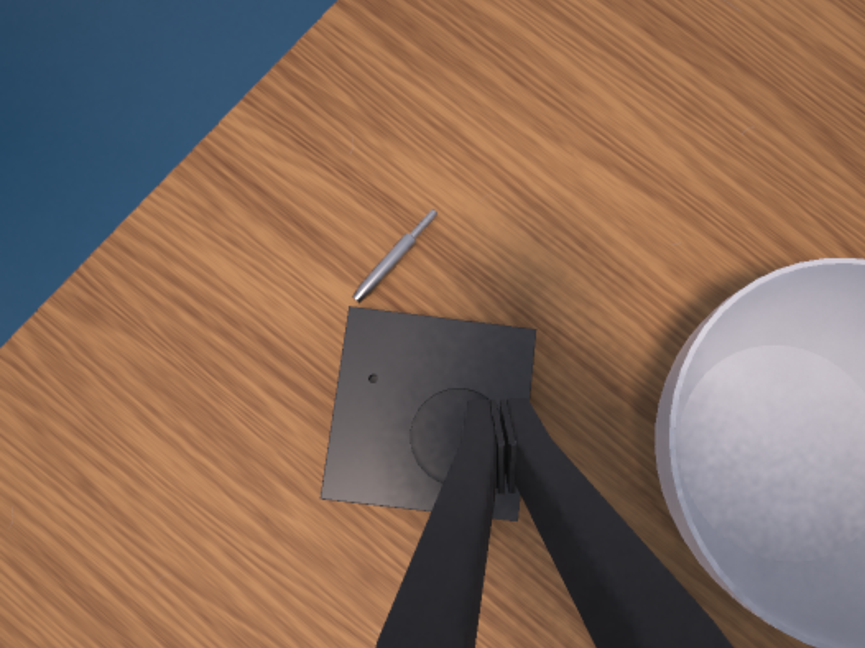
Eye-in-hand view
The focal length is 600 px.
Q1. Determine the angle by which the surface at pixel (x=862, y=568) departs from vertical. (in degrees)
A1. ~39 degrees

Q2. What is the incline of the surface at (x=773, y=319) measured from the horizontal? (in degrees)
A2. ~54 degrees

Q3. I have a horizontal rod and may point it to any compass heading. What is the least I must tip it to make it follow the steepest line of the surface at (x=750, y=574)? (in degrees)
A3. ~53 degrees

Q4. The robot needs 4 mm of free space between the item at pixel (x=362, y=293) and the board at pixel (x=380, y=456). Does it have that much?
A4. Yes

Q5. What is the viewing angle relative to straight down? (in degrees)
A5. ~13 degrees

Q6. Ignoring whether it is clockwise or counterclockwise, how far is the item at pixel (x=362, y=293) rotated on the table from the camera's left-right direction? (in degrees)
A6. ~50 degrees

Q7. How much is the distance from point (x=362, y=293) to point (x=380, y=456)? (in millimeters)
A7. ~77 mm

